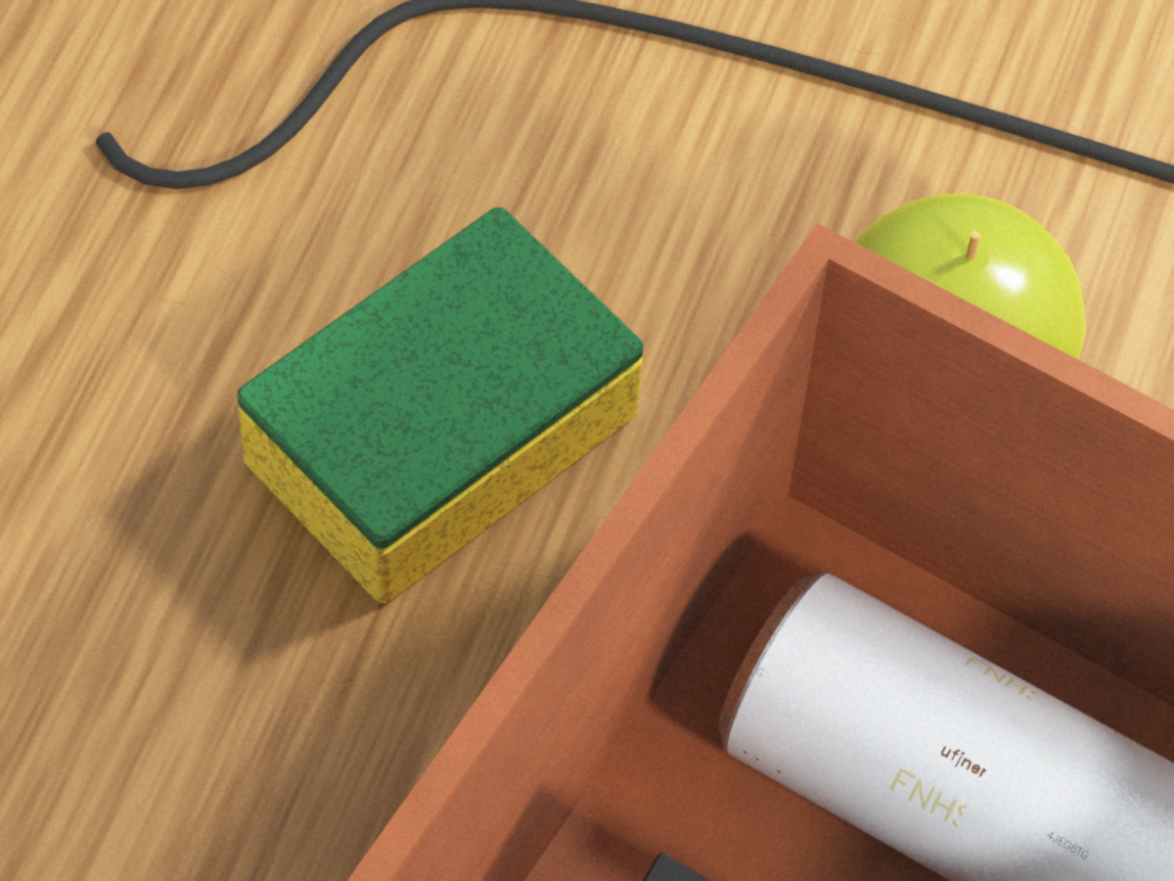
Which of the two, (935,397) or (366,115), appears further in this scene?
(366,115)

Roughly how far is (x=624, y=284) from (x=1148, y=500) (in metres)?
0.194

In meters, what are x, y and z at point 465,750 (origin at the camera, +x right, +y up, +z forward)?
(-0.027, -0.069, 0.772)

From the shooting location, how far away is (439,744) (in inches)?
35.61

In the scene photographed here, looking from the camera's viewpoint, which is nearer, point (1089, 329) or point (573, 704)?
point (573, 704)

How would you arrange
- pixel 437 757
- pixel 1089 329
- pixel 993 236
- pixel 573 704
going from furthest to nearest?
1. pixel 1089 329
2. pixel 993 236
3. pixel 573 704
4. pixel 437 757

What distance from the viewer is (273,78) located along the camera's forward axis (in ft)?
3.318

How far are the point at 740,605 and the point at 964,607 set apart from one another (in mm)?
60

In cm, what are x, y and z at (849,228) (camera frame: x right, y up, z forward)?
(7.5, 6.1, 99.2)

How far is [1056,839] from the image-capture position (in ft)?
2.758

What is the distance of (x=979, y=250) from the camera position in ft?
2.990

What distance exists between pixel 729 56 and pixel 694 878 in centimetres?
31.3

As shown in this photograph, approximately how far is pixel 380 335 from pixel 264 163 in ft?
0.315

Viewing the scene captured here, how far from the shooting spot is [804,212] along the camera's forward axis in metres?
0.994

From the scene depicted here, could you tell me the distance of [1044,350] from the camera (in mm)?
831

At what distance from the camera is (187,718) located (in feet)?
2.972

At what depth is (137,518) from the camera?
3.070ft

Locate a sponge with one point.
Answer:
(440, 402)
